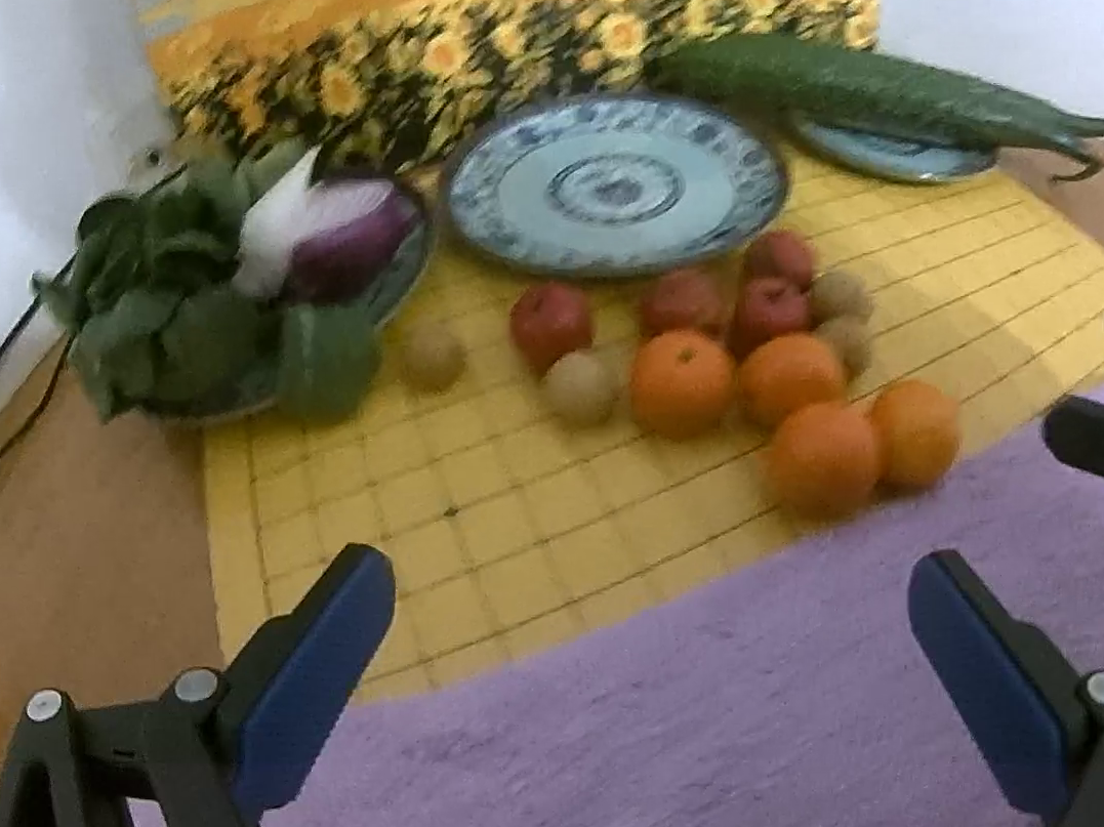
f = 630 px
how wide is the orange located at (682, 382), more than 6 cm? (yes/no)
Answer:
no
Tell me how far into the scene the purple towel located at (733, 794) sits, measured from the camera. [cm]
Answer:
13.1 cm
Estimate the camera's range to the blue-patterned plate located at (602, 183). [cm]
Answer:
31.7 cm
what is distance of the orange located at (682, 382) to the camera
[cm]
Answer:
19.9 cm
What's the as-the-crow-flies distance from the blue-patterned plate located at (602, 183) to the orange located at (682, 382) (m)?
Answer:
0.159 m
